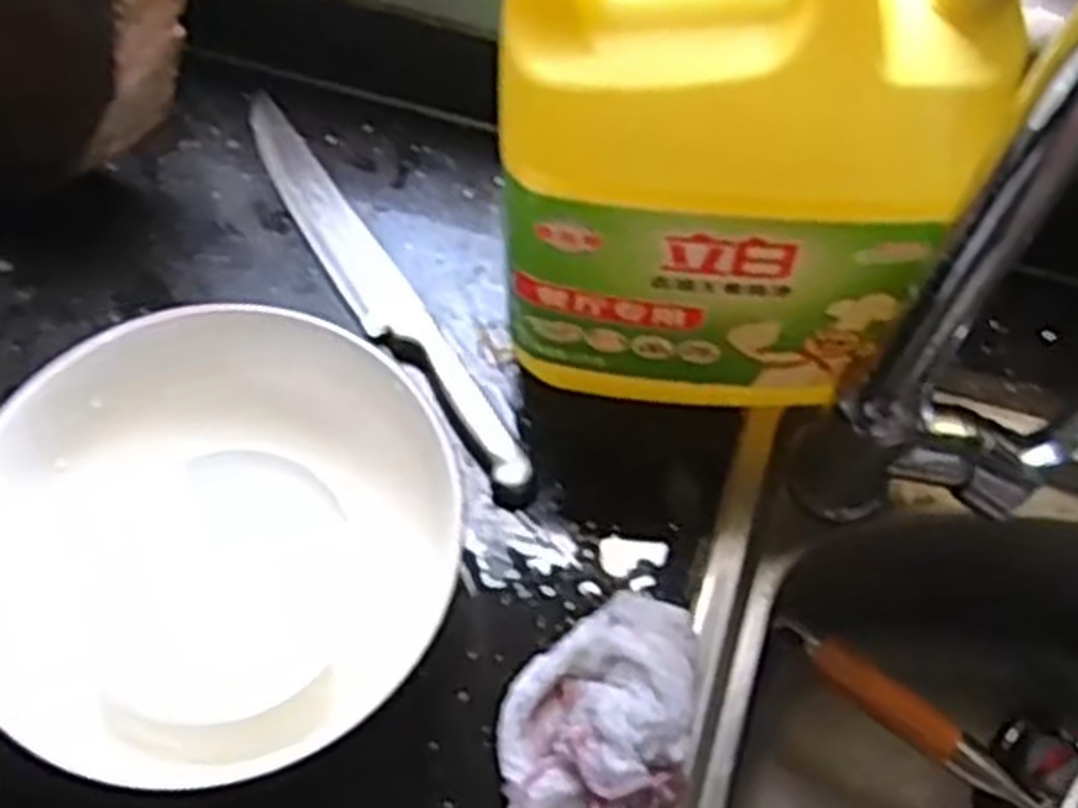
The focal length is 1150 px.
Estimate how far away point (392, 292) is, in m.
0.606
